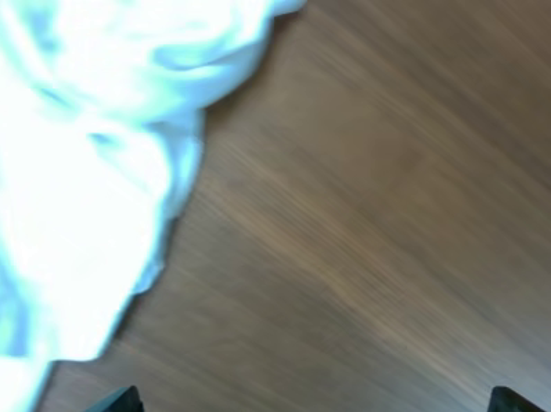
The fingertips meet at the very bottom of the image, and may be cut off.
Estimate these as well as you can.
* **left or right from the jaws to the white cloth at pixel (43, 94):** left
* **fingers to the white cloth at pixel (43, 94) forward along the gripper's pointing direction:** 0.11m
